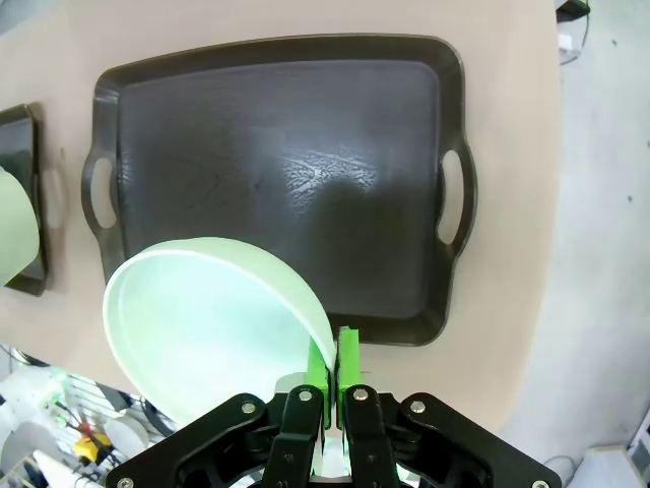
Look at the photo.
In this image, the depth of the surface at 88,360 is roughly 48 cm.
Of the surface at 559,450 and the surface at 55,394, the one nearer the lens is the surface at 55,394.
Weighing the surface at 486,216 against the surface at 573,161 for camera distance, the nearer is the surface at 486,216.
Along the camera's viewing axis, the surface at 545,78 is 28 cm out.
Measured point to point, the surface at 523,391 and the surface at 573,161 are 95 cm apart.
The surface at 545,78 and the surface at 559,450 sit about 185 cm from each other.
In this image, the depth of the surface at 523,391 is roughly 134 cm.
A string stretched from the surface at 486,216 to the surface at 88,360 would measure 59 cm.
